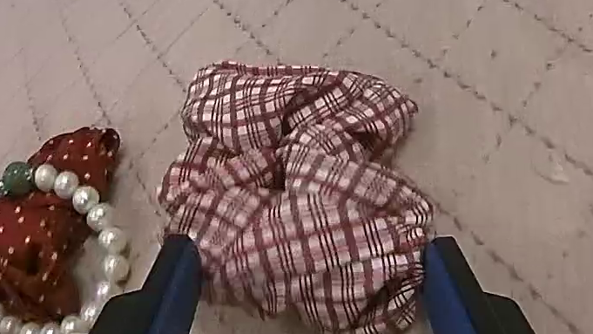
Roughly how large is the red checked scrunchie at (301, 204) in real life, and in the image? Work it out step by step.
Physical span ≈ 6.7 cm
Opposite edges: (272, 317), (327, 68)
Span in pixels = √((327 - 272)² + (317 - 68)²) = 255 px
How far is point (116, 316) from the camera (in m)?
0.088
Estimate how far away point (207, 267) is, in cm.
12.3
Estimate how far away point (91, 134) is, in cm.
19.0
